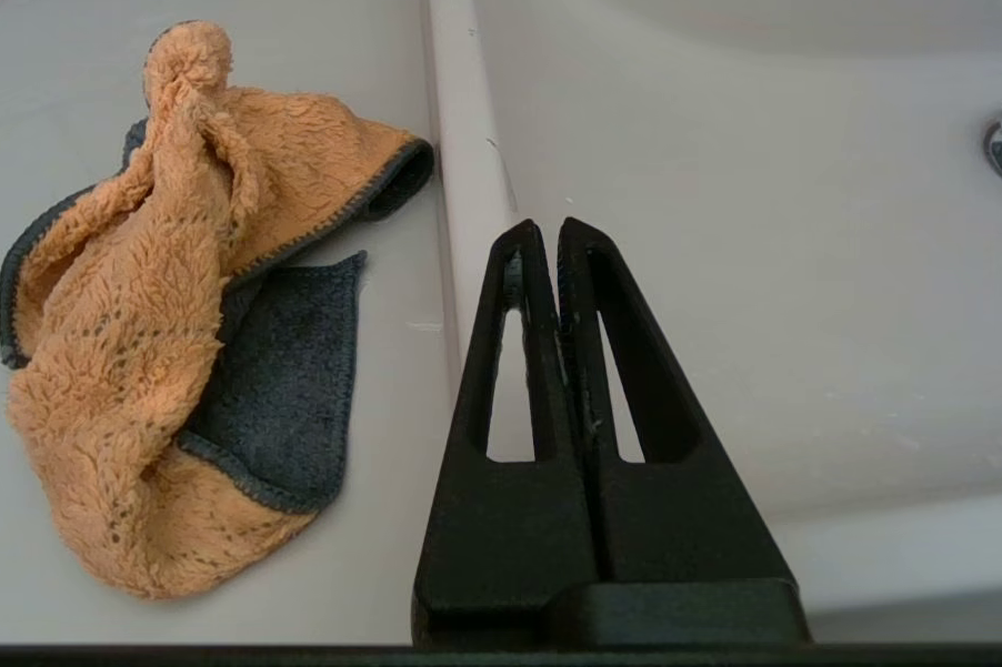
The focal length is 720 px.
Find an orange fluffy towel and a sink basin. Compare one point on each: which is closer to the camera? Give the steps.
Orange fluffy towel: pixel (260, 165), depth ≈ 21.8 cm
Sink basin: pixel (739, 43), depth ≈ 41.5 cm
Compare the depths: 21.8 < 41.5
Closer: orange fluffy towel
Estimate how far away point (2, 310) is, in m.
0.212
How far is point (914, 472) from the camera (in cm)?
23.1
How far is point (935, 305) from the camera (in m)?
0.283
